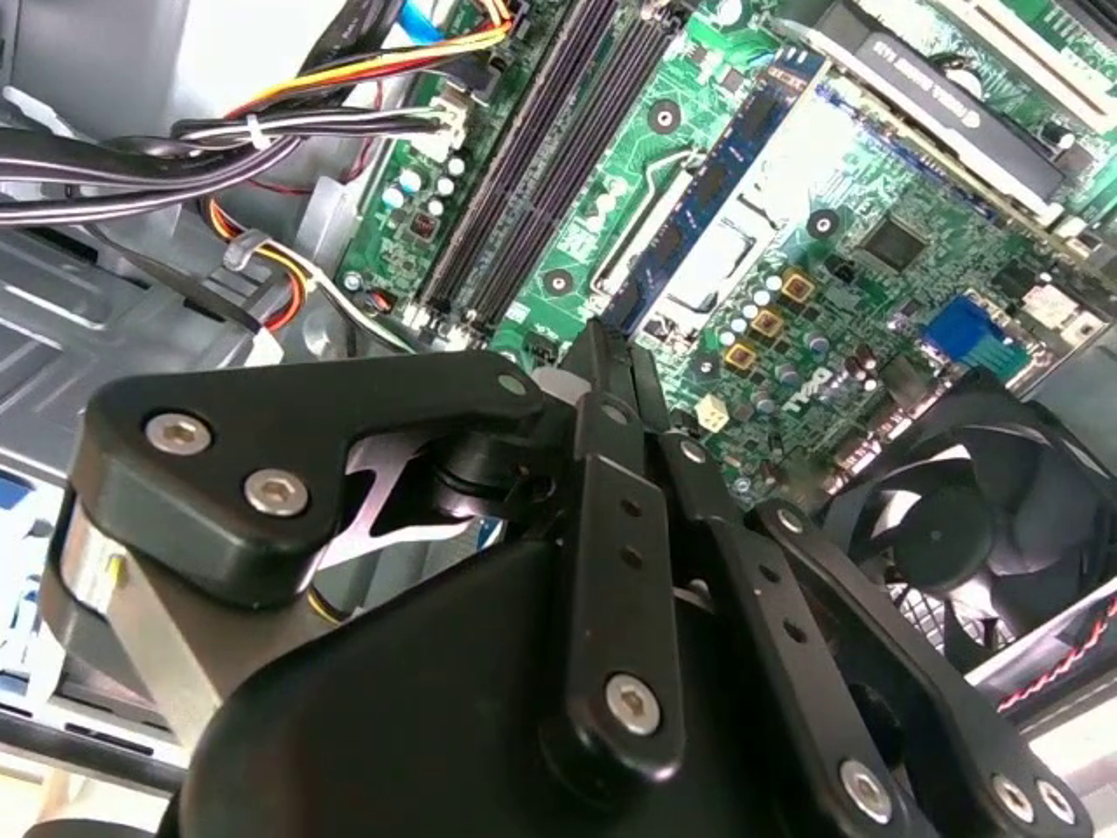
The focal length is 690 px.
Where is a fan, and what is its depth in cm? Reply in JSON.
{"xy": [952, 526], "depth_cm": 22.2}
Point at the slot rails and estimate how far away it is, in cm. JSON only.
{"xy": [508, 168], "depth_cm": 25.4}
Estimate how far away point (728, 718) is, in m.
0.078
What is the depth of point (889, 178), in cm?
25.6
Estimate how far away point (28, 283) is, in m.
0.263
